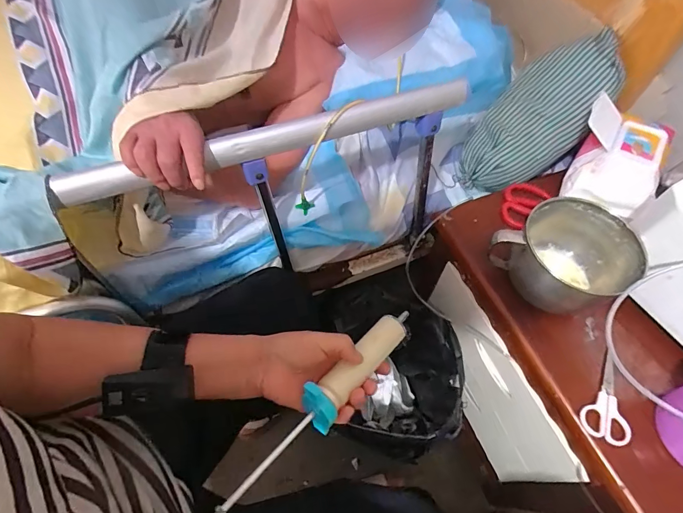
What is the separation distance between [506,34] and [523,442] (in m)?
0.76

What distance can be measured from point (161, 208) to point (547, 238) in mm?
568

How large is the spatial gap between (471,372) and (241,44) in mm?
758

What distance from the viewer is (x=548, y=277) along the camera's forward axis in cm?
47.2

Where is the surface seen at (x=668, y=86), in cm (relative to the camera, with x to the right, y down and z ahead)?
(53.2, -27.6, 60.5)

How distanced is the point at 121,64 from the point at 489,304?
58.6 centimetres

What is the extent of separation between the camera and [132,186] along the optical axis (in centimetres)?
41.1

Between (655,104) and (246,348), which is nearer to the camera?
(246,348)

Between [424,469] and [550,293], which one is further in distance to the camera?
[424,469]

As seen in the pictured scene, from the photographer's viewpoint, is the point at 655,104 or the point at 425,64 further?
the point at 425,64

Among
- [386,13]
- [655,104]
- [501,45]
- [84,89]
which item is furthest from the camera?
[386,13]

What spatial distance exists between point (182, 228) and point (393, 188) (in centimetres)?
37.6

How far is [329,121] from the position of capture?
1.459 feet

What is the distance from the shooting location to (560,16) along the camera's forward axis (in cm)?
115.5

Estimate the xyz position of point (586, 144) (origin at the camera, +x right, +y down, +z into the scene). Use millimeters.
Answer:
(413, -189, 628)

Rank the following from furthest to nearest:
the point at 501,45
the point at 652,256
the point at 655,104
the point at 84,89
the point at 501,45 → the point at 655,104 → the point at 84,89 → the point at 652,256

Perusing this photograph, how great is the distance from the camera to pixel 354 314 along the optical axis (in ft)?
2.41

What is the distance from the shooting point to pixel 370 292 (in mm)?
727

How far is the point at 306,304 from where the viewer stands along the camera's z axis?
0.71 meters

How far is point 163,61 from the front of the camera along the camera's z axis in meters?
0.44

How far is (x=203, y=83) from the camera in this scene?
46.2 centimetres

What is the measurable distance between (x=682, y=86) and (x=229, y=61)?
0.70 metres

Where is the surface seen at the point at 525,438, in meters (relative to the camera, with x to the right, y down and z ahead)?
(0.323, 0.320, 0.653)
